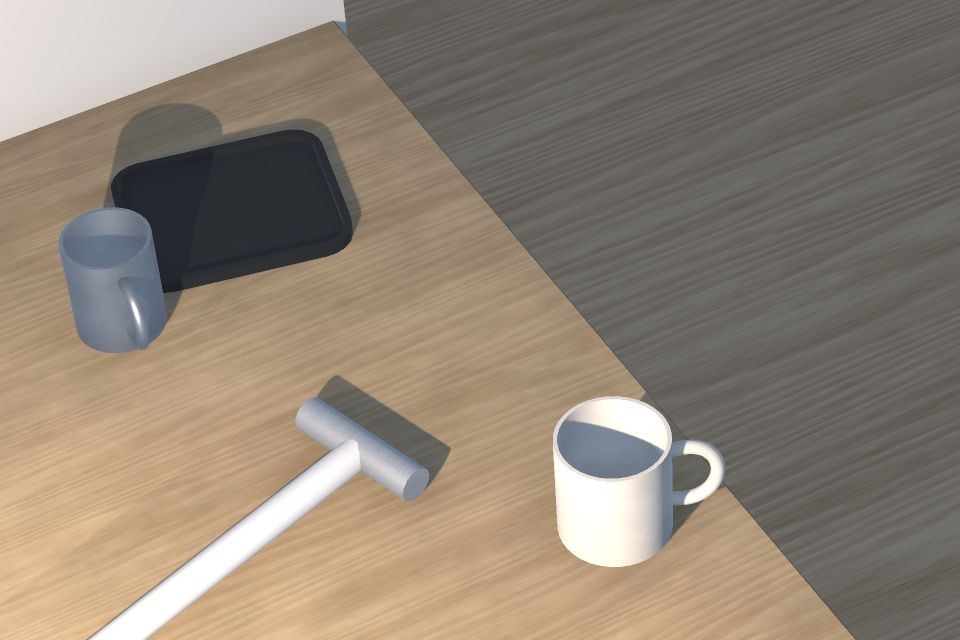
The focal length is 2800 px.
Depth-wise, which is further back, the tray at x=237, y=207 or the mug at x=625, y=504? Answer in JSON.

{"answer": "tray"}

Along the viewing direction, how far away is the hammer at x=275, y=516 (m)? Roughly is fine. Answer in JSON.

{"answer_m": 2.0}

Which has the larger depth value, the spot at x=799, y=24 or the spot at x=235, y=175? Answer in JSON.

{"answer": "spot at x=799, y=24"}

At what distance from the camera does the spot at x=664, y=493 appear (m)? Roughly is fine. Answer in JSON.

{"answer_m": 1.9}

